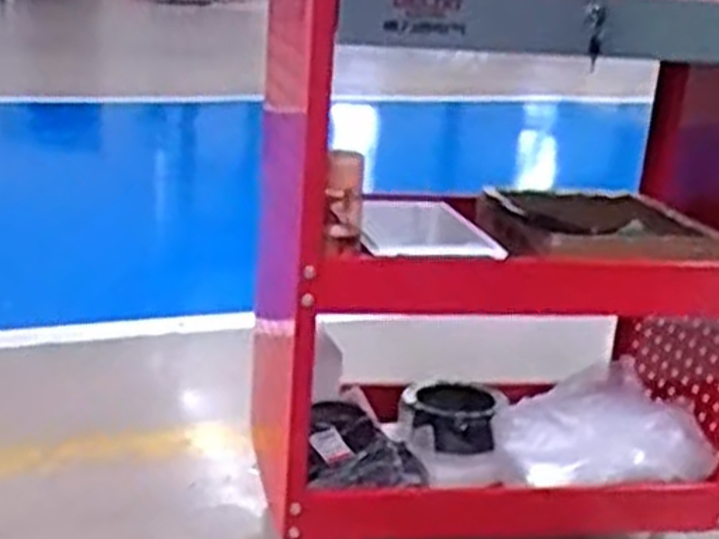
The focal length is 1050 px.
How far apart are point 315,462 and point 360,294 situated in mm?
268

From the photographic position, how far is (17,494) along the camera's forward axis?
5.586ft

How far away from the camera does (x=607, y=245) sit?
1.473 metres

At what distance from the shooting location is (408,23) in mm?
1308

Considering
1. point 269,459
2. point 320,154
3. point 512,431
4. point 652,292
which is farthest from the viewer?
point 269,459

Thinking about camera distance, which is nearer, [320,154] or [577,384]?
[320,154]

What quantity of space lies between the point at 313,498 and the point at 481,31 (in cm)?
65.8

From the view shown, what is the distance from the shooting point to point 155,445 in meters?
1.947

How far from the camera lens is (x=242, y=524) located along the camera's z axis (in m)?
1.836

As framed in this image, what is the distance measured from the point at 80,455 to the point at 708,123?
1.218 meters

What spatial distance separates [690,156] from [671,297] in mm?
359

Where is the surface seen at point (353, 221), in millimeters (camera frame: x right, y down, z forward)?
(-8, -65, 1453)

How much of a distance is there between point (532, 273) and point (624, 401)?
329mm

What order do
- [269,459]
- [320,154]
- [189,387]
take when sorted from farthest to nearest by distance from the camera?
[189,387] > [269,459] > [320,154]

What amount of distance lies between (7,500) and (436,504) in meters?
0.707

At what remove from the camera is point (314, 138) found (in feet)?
4.189

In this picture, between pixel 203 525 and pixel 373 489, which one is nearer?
pixel 373 489

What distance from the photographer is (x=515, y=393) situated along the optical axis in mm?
1779

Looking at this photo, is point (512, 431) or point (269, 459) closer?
point (512, 431)

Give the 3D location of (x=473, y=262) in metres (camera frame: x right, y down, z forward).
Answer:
(0.158, -0.009, 1.470)

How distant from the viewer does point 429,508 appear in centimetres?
153.8

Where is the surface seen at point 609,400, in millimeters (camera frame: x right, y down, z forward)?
(396, 209, 1675)

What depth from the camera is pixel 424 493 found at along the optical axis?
1.520 m
